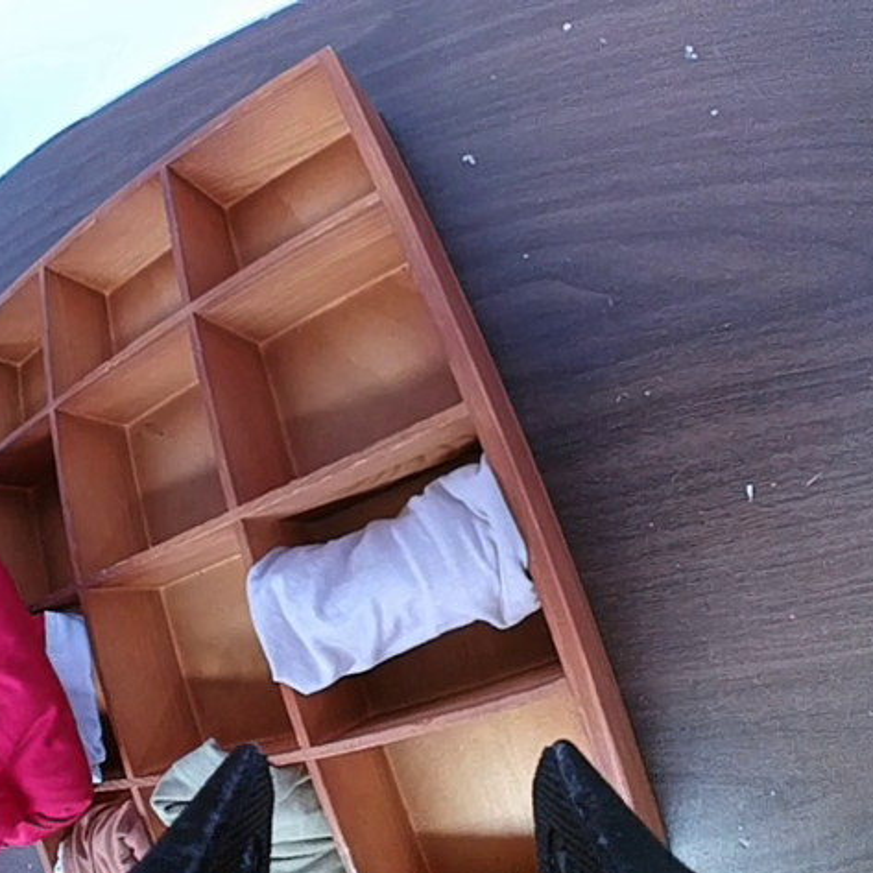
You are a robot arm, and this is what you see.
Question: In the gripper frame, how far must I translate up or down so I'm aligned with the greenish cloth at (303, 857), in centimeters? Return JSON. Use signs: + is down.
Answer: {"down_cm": 13.1}

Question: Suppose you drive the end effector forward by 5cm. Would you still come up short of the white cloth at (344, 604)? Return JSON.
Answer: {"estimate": true}

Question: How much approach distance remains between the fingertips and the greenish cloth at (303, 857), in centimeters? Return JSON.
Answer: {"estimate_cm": 5.5}

